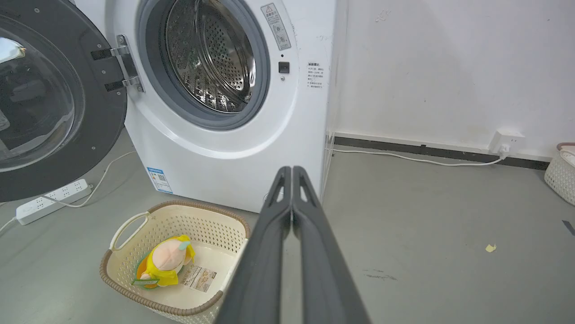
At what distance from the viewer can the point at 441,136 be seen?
92.5cm

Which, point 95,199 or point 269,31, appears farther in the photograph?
point 95,199

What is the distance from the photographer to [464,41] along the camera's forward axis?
0.725 metres

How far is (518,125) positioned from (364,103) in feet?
1.926

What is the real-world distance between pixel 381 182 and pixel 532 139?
2.042 feet

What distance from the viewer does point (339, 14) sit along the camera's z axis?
1.288 ft

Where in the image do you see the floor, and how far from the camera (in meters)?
(426, 216), 0.719 meters

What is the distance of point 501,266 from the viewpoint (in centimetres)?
56.4

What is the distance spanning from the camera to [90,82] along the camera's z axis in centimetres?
48.6

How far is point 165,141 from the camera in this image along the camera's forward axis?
646 millimetres

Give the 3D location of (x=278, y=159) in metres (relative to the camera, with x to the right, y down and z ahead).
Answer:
(-0.018, 0.000, 0.559)

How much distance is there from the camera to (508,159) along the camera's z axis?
891 millimetres

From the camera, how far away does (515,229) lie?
2.135 feet

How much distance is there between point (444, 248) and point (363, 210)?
248mm

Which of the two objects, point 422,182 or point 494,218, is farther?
point 422,182

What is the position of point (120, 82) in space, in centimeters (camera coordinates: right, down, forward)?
(-41.3, -19.2, 54.0)

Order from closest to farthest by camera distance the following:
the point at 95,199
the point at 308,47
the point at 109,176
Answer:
the point at 308,47, the point at 95,199, the point at 109,176

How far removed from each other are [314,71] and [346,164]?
61.7cm
